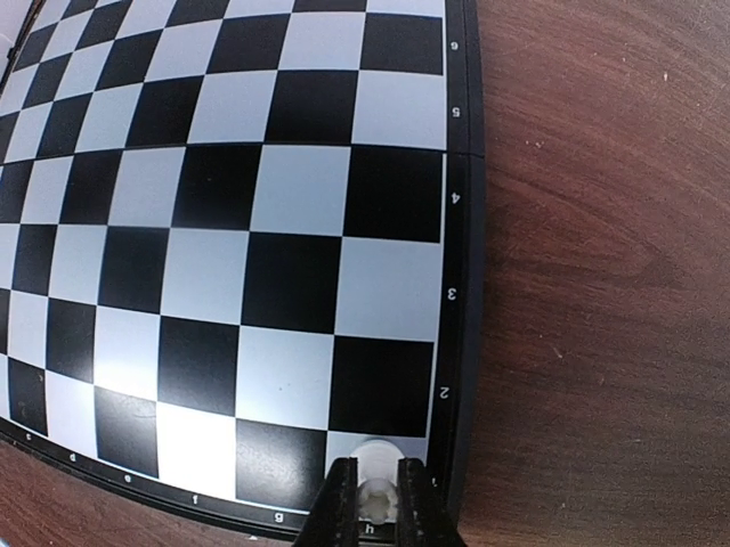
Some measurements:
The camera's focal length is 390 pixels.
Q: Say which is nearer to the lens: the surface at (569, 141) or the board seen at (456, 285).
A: the board seen at (456, 285)
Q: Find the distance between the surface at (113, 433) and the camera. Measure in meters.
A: roughly 0.118 m
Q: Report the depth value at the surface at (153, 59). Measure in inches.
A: roughly 5.4 in
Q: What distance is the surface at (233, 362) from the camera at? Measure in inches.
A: roughly 4.7 in
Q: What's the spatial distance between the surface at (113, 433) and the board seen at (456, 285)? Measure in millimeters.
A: roughly 140 mm
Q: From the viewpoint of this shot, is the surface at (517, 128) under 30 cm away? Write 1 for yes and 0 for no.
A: 1
